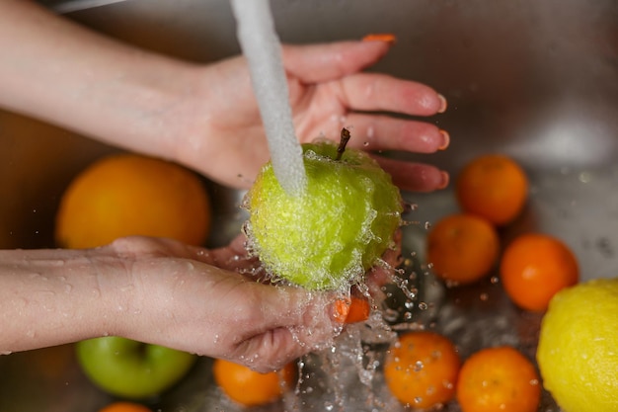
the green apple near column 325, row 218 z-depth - 46.5 centimetres
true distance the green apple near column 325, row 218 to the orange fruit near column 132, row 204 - 18.1 centimetres
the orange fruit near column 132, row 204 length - 9.1 centimetres
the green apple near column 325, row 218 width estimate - 7.3 centimetres
